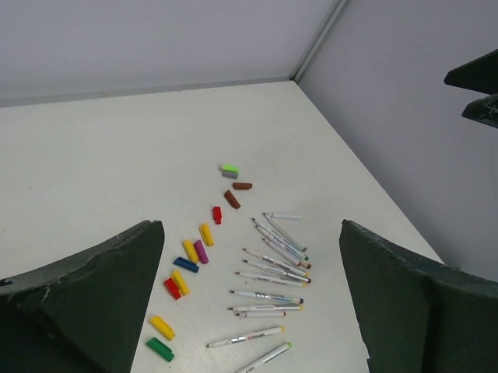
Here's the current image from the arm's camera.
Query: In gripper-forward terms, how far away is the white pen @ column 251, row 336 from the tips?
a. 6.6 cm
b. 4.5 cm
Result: b
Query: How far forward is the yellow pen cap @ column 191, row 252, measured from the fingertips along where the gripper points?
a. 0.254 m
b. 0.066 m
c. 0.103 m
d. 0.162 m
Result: d
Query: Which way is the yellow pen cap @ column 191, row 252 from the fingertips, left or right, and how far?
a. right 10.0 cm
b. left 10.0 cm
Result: b
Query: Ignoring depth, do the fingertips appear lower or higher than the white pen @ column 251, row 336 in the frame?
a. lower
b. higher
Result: b
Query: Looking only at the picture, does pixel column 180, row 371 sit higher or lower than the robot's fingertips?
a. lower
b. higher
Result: a
